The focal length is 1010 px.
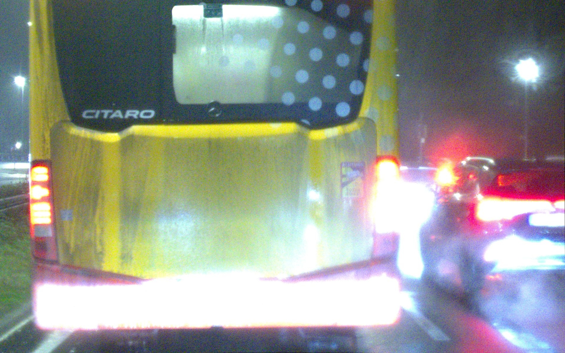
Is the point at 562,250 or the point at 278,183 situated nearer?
the point at 278,183

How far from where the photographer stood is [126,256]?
6.53 metres

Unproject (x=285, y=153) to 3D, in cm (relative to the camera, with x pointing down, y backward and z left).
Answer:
(-12, -654, -3)

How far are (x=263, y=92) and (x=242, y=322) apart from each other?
149 cm

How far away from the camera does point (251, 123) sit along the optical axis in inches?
256

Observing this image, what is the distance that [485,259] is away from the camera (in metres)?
10.9

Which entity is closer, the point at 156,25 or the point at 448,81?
the point at 156,25

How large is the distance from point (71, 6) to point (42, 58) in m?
0.38

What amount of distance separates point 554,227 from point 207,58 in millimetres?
5867

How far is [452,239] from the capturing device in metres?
10.6

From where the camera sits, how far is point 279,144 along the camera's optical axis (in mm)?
6505

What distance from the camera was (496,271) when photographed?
36.1ft

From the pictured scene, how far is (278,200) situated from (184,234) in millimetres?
645

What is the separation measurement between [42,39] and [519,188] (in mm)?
6359

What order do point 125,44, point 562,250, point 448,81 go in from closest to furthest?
point 125,44, point 562,250, point 448,81

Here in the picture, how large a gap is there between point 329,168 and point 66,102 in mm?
1760

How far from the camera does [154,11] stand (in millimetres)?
6479

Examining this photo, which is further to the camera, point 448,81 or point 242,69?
point 448,81

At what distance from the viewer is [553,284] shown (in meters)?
9.59

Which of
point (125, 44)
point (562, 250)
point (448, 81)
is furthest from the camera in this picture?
point (448, 81)

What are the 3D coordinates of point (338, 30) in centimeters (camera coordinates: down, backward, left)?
(-93, -660, -38)

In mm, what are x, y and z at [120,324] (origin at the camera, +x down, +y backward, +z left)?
(972, -6527, 1037)

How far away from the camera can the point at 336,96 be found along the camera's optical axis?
6547 mm
